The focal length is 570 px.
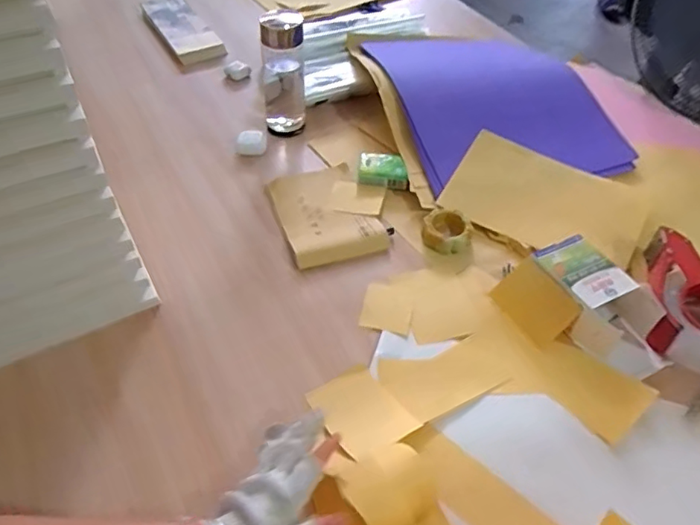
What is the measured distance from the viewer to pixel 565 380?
66.1 centimetres

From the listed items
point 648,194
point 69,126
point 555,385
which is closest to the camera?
point 69,126

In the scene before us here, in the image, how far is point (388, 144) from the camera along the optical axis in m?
0.973

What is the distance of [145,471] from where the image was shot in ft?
1.884

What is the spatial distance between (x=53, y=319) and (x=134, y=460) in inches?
7.29

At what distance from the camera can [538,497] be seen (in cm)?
59.0

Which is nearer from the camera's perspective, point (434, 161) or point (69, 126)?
point (69, 126)

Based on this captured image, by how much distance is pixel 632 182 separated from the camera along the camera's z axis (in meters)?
0.866

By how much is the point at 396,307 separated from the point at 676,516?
0.356 meters

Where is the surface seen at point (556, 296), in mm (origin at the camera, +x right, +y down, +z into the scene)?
(240, 38, 675)

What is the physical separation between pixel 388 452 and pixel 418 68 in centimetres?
68.8

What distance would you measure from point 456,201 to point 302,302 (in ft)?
0.933

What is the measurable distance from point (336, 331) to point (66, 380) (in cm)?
31.3

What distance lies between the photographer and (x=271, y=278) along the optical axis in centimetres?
74.8

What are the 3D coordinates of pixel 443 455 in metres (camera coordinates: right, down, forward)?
(0.089, 0.186, 0.558)

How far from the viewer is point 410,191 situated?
85.3cm

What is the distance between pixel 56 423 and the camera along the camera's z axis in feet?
1.980

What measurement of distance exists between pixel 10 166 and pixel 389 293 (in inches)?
17.58

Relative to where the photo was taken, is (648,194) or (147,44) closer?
(648,194)

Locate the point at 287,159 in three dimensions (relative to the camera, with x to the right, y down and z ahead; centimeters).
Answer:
(-10.6, -17.3, 94.8)

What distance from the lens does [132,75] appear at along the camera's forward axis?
108.9cm

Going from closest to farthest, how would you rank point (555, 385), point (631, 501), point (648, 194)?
point (631, 501) → point (555, 385) → point (648, 194)

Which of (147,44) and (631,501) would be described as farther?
(147,44)
